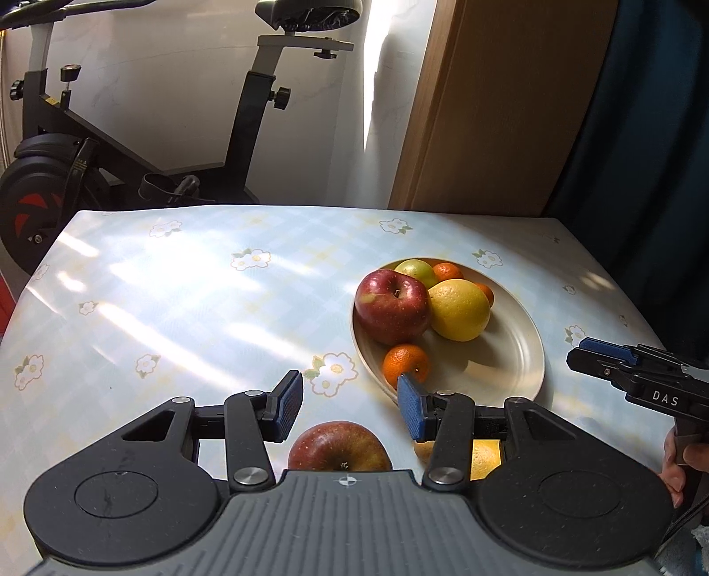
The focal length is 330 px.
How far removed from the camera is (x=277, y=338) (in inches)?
11.65

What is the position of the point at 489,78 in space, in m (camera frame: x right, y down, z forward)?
(0.205, -0.322, 0.370)

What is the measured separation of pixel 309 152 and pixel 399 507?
1.11m

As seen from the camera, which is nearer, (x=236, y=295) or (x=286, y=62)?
(x=236, y=295)

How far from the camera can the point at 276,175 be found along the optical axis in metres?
1.05

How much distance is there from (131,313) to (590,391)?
19.85 inches

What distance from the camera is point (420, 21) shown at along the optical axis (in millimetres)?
390

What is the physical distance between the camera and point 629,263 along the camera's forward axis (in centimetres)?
47.7

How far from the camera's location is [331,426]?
0.628ft

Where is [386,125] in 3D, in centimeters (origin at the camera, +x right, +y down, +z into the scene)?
(7.4, -34.5, 59.0)

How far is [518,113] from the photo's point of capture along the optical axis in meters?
0.42

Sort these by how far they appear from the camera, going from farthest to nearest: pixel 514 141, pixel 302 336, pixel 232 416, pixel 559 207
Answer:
pixel 559 207 > pixel 514 141 > pixel 302 336 > pixel 232 416

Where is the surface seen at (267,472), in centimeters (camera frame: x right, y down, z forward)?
(-1.7, 3.7, 6.3)

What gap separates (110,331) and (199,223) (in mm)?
193

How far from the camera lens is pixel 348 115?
2.685 ft

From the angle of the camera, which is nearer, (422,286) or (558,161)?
(422,286)

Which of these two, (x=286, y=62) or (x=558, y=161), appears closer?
(x=558, y=161)

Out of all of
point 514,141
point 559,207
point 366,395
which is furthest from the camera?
point 559,207

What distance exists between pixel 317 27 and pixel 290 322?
63.4cm

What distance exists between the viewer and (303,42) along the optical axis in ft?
1.76

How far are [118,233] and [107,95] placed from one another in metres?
0.74

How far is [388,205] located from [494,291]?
0.31m

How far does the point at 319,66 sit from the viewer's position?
0.81 metres
